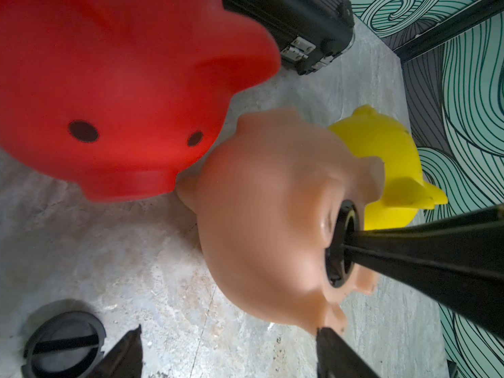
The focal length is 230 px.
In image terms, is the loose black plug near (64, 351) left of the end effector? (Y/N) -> Y
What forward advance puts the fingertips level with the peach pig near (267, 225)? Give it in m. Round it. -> roughly 0.03 meters
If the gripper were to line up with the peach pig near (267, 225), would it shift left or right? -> right
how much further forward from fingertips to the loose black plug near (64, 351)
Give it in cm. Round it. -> roughly 1 centimeter
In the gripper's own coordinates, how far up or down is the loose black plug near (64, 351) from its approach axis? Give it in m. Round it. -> down: 0.03 meters
